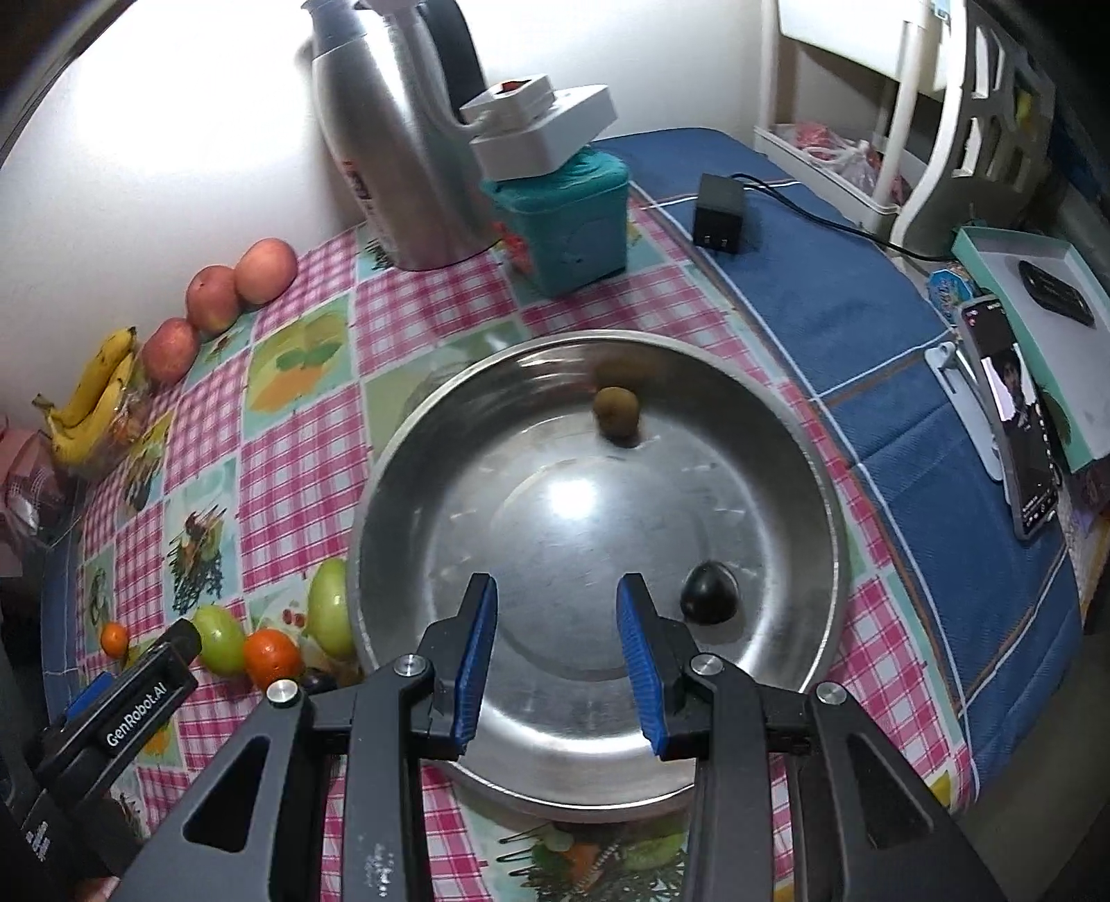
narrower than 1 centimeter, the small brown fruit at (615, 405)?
no
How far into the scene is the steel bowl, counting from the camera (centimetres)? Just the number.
23.1
